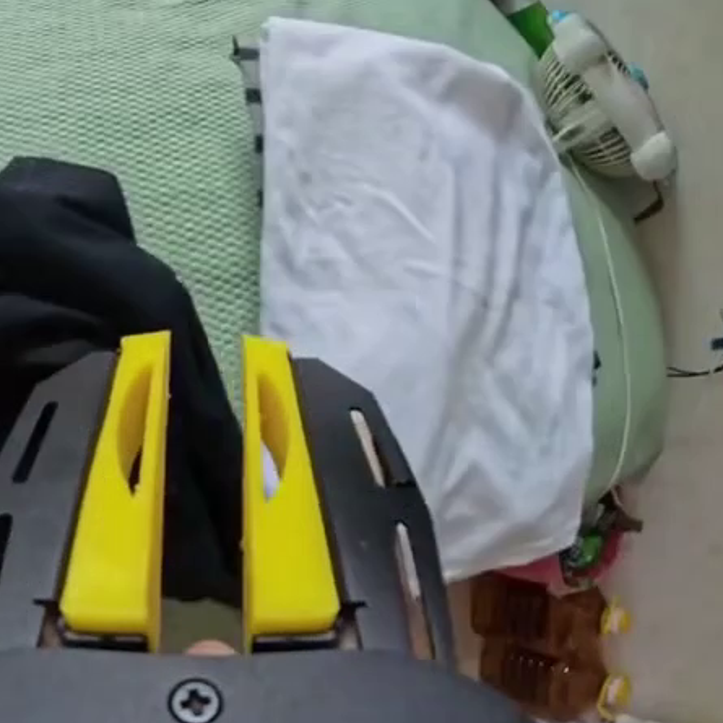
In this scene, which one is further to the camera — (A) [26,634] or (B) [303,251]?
(B) [303,251]

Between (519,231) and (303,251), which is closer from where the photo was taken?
(303,251)

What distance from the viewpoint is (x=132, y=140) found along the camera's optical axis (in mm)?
261

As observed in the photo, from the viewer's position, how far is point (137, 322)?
0.620 feet

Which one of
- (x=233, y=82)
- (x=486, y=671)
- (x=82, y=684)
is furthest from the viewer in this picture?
(x=486, y=671)

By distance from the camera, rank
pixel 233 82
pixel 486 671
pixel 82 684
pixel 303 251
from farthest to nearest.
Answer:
pixel 486 671
pixel 233 82
pixel 303 251
pixel 82 684

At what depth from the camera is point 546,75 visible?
57.3cm

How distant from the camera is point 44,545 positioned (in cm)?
5.5

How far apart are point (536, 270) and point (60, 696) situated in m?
0.358

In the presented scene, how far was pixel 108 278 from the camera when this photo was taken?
7.24 inches

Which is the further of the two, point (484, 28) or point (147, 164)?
point (484, 28)

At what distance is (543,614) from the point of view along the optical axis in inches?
33.24

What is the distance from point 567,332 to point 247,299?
0.799ft

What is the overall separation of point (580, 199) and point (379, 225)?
44.8 centimetres

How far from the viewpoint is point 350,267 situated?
0.819 ft

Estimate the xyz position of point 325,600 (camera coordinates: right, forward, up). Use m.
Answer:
(-0.004, 0.065, -0.036)

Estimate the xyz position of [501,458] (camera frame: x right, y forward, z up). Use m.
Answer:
(0.093, 0.293, -0.061)

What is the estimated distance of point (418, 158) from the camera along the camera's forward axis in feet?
0.859

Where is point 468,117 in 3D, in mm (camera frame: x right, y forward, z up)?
(84, 296, 165)

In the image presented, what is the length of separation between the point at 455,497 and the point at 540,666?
0.868 metres

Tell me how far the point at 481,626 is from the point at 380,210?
3.259 feet

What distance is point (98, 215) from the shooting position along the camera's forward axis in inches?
8.49

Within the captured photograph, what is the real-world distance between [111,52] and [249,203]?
0.574 feet
